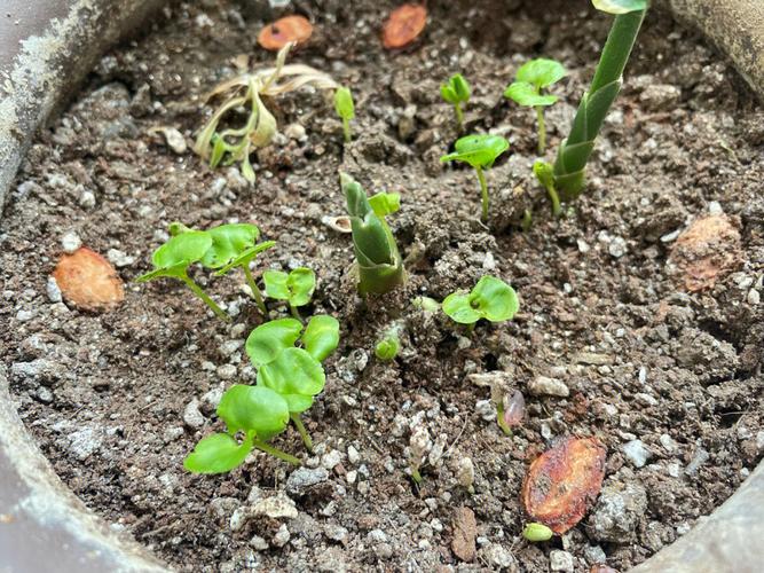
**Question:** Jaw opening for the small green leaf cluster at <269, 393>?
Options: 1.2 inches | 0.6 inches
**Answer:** 1.2 inches

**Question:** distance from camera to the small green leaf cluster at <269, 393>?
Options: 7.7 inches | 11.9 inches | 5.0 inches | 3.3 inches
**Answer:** 11.9 inches

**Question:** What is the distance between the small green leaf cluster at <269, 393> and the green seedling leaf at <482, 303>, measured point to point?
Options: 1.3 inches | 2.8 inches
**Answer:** 2.8 inches

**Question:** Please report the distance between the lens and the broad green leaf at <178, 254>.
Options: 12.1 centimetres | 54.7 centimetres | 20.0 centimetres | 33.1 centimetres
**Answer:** 33.1 centimetres

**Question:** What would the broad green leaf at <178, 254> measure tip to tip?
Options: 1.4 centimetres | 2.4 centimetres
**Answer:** 2.4 centimetres

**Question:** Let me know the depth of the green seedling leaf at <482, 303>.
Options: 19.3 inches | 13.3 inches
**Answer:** 13.3 inches

